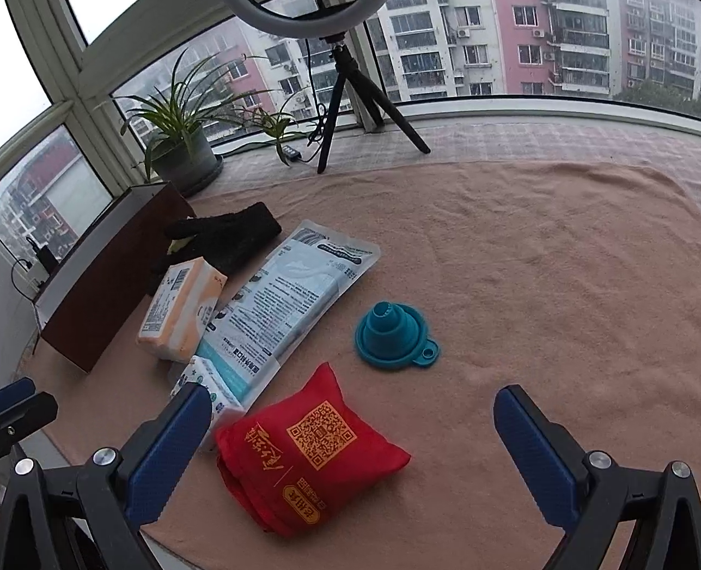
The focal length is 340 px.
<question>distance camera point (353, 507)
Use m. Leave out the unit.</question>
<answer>0.202</answer>
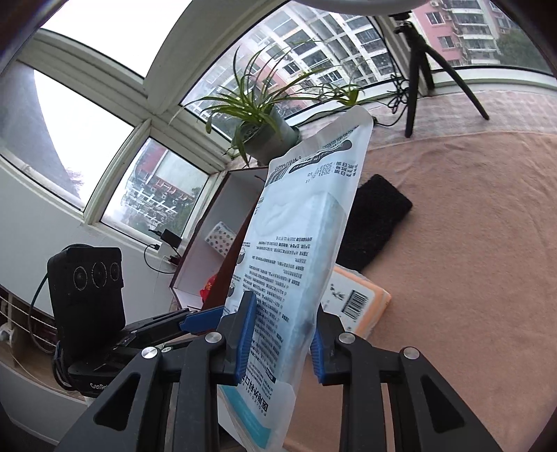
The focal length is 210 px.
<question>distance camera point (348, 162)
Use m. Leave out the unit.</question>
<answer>0.112</answer>
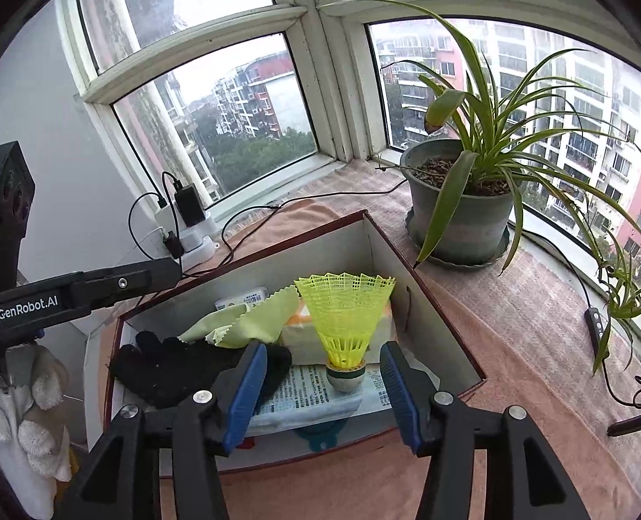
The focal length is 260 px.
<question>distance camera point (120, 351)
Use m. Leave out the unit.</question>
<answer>0.202</answer>
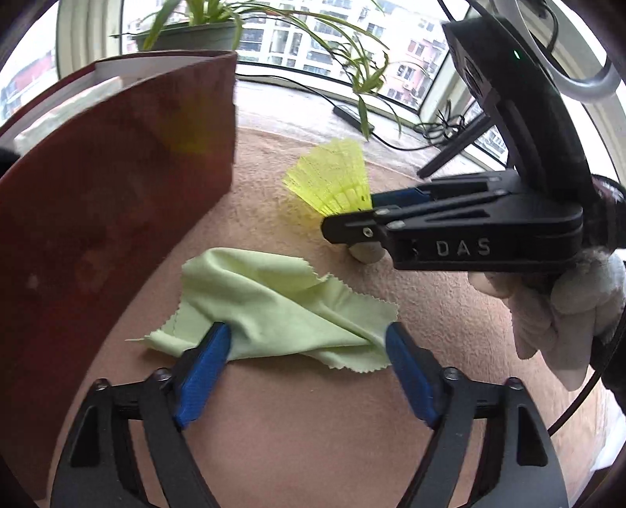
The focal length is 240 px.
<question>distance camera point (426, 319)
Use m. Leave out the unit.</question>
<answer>0.152</answer>
